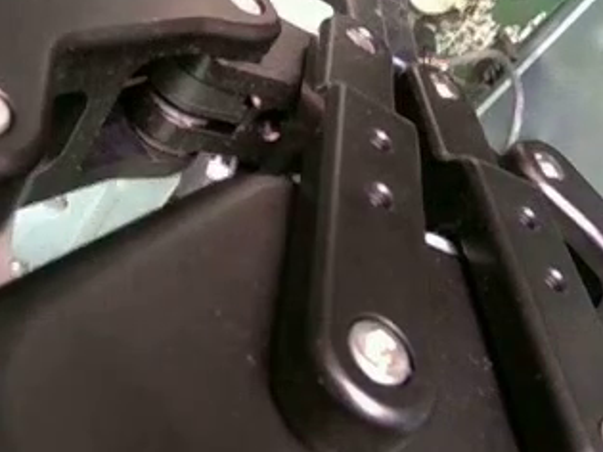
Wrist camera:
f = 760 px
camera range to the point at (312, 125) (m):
0.106
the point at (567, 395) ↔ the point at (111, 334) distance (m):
0.045
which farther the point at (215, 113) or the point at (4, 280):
point at (215, 113)
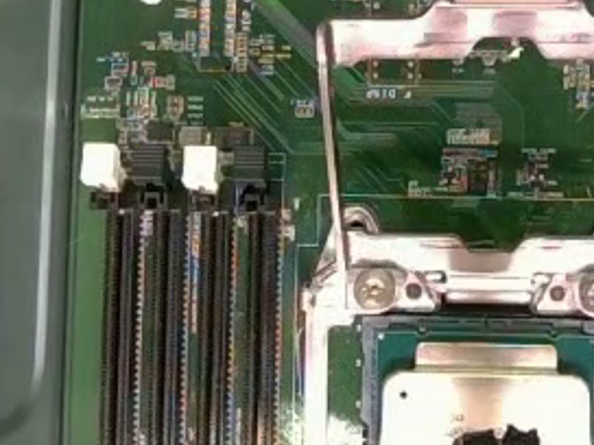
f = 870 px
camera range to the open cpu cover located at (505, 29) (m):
0.132
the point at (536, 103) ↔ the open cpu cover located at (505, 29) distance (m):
0.051
